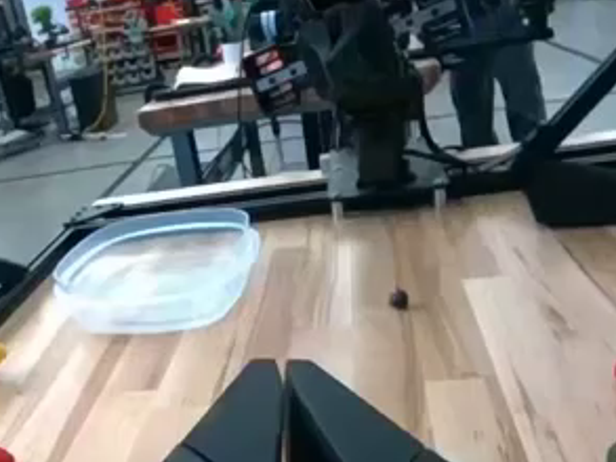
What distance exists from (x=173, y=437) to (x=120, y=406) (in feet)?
0.187

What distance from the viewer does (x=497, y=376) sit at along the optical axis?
0.429 m

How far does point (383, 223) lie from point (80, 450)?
40.8 cm

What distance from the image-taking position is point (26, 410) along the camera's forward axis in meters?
0.438

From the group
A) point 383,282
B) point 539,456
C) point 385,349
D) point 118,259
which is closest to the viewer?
point 539,456

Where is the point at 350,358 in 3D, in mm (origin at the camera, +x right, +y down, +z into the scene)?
(27, 87, 465)

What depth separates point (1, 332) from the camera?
0.563 m

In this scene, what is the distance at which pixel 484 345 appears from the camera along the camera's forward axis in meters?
0.464

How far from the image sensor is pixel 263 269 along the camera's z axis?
24.98 inches

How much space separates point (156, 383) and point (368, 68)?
37.3 cm

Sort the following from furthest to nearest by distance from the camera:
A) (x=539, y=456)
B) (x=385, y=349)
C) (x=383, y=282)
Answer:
(x=383, y=282) > (x=385, y=349) > (x=539, y=456)

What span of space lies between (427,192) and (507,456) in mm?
425

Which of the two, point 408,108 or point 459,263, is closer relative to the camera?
point 459,263

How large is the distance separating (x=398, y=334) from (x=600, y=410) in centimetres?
14.4

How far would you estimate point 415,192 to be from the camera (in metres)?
0.748

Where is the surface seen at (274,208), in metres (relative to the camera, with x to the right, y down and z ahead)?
(-0.040, -0.024, 0.770)

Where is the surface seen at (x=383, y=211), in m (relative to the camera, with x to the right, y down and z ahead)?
(0.078, -0.020, 0.746)

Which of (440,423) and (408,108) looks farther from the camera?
(408,108)

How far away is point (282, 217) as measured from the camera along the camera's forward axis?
771 mm

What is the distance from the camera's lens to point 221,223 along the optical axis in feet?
2.436

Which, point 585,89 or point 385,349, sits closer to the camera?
point 385,349

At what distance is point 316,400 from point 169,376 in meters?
0.392

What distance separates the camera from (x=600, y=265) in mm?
560
